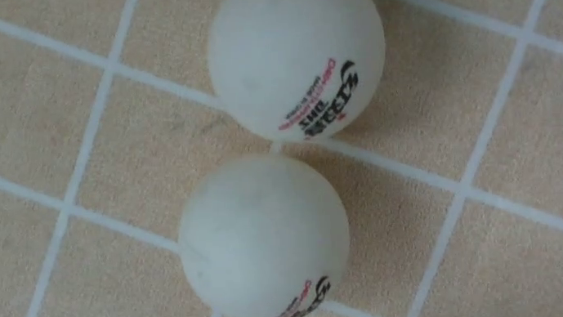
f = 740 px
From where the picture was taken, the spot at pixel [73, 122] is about 7.6 inches away.
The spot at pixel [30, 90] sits 7.6 inches from the camera.
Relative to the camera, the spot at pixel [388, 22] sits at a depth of 7.5 inches.
